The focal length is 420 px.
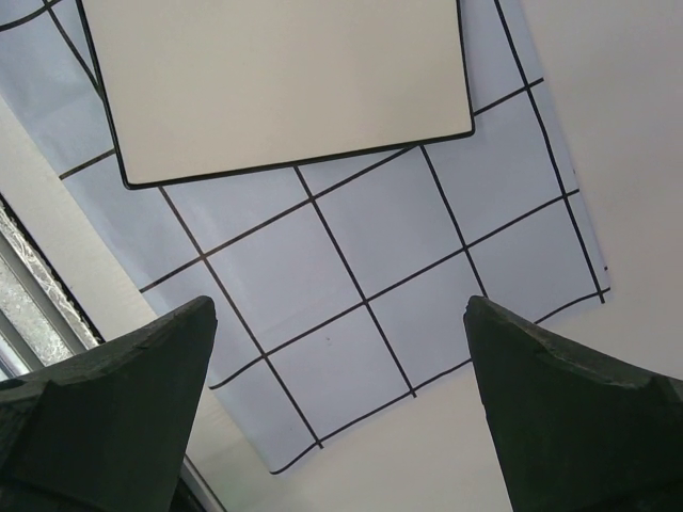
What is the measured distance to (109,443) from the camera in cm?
8.1

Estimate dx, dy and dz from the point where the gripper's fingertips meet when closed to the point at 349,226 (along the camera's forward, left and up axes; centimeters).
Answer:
(13.9, -0.5, 3.7)

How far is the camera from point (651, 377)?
78 millimetres

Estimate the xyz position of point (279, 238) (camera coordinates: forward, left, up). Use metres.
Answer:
(0.283, 0.045, 0.012)

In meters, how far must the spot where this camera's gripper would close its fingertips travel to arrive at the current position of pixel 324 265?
0.143

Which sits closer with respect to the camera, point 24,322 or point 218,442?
point 24,322

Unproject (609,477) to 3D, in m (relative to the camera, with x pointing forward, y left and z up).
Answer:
(0.071, -0.045, -0.038)

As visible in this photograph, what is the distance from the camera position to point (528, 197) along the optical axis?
0.302m

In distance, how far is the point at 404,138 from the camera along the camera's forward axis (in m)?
0.263

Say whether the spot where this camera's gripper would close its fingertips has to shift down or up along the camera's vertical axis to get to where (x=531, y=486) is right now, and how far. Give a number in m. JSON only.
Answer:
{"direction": "down", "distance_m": 0.038}

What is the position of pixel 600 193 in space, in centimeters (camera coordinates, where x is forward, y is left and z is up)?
(30.9, -19.1, 4.7)

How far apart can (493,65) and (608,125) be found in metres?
0.099

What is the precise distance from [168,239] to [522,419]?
23.9cm

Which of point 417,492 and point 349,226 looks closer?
point 349,226

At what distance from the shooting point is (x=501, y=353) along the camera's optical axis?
0.378 ft

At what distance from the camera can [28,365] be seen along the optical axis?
0.278 meters

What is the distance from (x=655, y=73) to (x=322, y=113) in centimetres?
24.2

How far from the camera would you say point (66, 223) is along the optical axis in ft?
0.860

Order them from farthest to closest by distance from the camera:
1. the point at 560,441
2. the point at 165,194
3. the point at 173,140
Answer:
the point at 165,194
the point at 173,140
the point at 560,441

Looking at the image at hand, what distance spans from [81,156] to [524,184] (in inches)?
11.58

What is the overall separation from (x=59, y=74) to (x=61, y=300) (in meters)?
0.140

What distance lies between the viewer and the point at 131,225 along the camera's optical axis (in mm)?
267

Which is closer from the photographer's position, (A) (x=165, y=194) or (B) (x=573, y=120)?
(A) (x=165, y=194)

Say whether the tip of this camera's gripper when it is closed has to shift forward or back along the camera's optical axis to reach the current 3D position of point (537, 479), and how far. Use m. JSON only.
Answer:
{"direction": "back", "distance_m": 0.054}

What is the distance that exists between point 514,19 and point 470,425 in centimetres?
30.2

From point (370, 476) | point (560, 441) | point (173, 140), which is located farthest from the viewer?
point (370, 476)

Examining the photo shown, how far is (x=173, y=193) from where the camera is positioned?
10.51 inches
